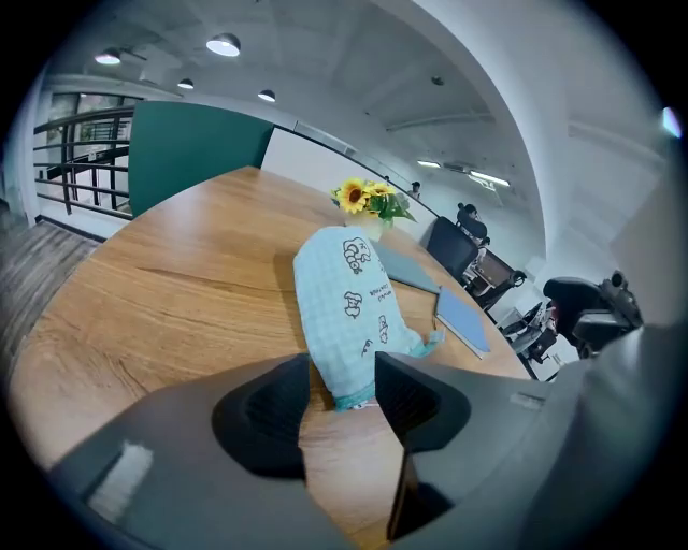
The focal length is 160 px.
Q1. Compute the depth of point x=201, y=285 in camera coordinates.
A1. Looks like 127 mm.

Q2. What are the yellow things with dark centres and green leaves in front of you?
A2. Sunflowers

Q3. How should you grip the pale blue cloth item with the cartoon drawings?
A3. Gently pinch the soft fabric

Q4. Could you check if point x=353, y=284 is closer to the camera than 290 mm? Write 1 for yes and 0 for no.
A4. 1

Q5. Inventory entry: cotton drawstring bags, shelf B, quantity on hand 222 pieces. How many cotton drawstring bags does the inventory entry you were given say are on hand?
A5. The entry lists 222 pieces on hand.

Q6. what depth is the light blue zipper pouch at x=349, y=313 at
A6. It's about 146 mm away.

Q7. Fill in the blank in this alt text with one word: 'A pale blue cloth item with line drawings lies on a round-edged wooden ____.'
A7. Table

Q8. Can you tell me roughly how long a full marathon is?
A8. A full marathon is about 42.2 kilometres long.

